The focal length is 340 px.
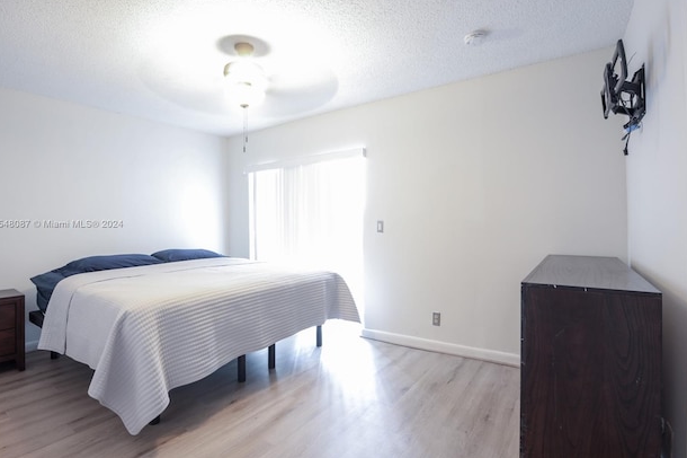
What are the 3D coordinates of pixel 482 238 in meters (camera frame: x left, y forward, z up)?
(-1.14, 2.81, -0.08)

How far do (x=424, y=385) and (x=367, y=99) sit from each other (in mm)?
2520

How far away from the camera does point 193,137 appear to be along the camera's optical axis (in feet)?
14.1

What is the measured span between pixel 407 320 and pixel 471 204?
1197 mm

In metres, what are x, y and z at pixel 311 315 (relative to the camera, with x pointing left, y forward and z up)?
(0.26, 2.73, -0.69)

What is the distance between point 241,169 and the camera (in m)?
4.55

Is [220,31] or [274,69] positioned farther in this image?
[274,69]

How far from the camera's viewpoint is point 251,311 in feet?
7.39

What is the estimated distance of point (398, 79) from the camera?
9.30ft

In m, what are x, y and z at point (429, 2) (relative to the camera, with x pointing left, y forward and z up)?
(-0.47, 1.84, 1.22)

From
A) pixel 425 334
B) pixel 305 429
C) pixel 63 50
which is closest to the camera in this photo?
pixel 305 429

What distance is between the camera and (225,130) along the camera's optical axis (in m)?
4.33

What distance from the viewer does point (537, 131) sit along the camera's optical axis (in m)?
2.59

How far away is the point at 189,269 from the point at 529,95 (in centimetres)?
313

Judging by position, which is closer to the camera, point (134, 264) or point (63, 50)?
point (63, 50)

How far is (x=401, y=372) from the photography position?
2.57 metres

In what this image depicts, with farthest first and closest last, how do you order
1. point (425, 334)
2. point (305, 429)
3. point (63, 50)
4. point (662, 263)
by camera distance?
point (425, 334) → point (63, 50) → point (305, 429) → point (662, 263)

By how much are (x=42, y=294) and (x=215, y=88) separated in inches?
85.5

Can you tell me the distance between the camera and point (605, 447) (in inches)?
43.5

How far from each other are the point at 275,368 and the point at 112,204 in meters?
2.47

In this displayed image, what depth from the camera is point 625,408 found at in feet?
3.57

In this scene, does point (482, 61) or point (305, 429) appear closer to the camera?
point (305, 429)

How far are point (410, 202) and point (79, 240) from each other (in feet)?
10.6
